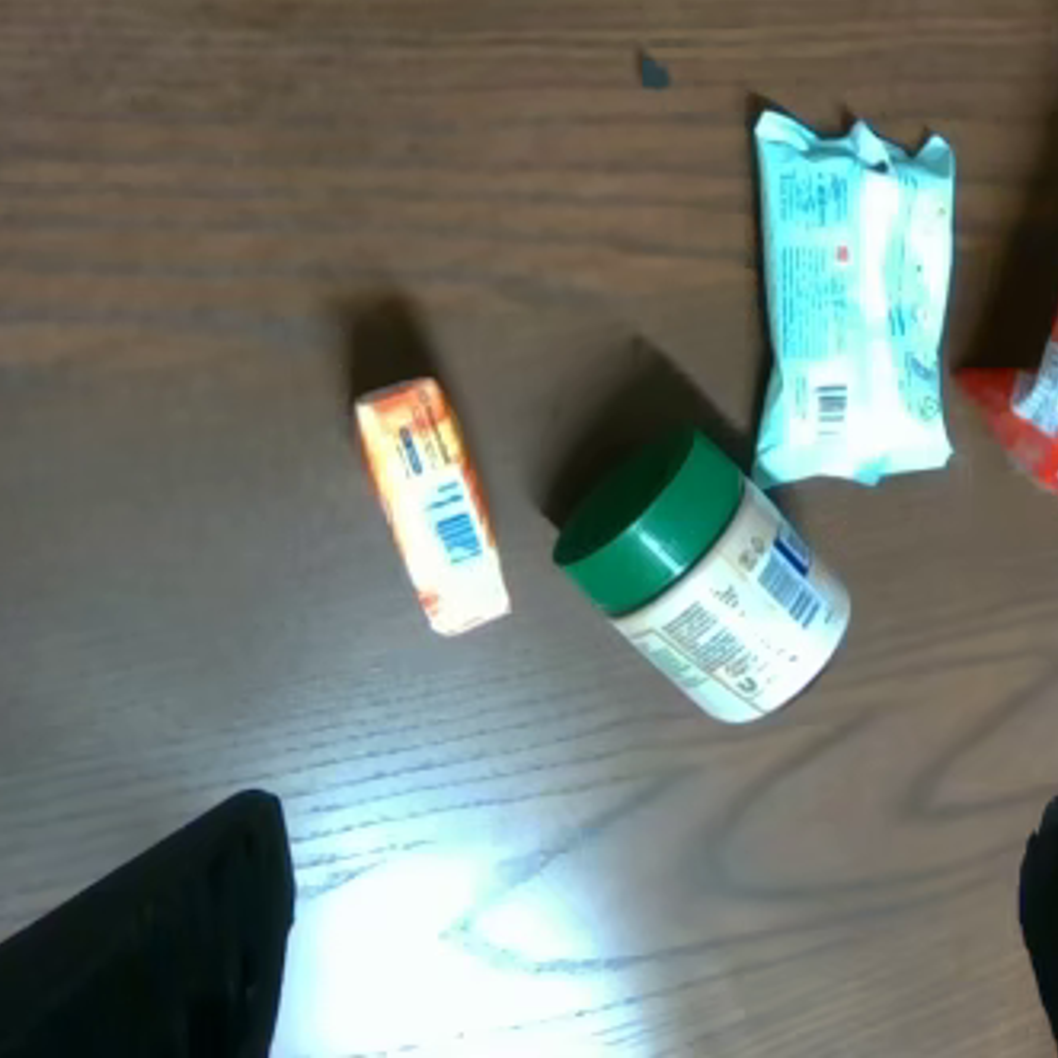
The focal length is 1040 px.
Q1. What's the orange box at (433, 500)'s width in millimeters?
A1. 27mm

Q2. What distance is the orange box at (433, 500) from the camera at in millimeters?
A2. 305mm

Q3. how long is the orange box at (433, 500)
(Unit: millimeters)
A3. 75mm

Q4. Estimate how far from the lens the packet at (858, 196) is. (Unit: millimeters)
A4. 374mm

